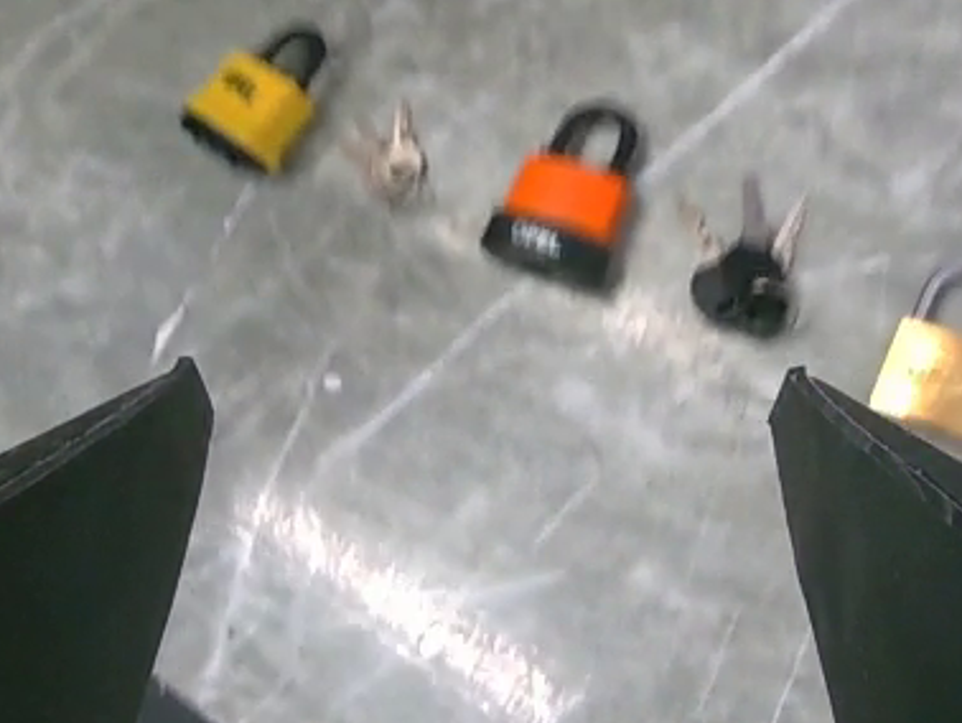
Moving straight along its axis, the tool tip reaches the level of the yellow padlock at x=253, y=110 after two hundred thirty-six millimetres.
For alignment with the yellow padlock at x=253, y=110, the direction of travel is left.
